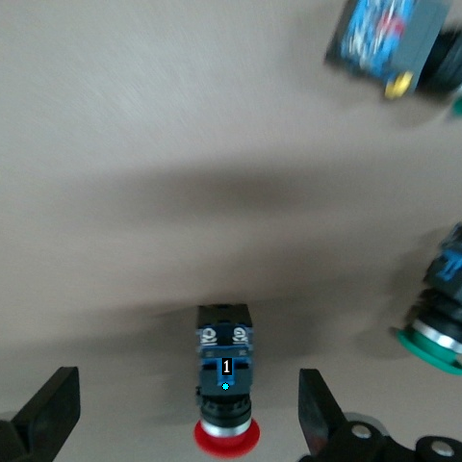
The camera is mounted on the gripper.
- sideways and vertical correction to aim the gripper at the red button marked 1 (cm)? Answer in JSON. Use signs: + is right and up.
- {"right_cm": 1.7, "up_cm": -1.9}
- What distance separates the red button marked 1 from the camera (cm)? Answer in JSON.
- {"answer_cm": 19.4}
